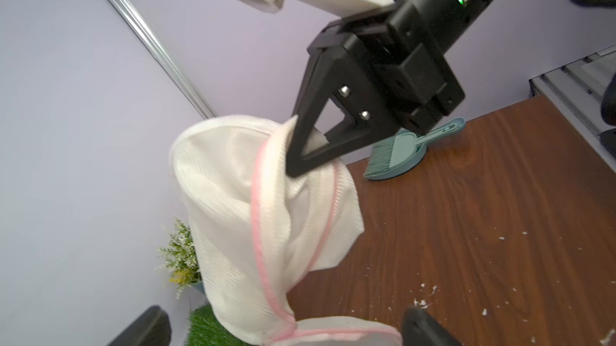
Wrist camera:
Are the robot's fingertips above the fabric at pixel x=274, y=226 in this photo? No.
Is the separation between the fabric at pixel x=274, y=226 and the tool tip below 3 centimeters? No.
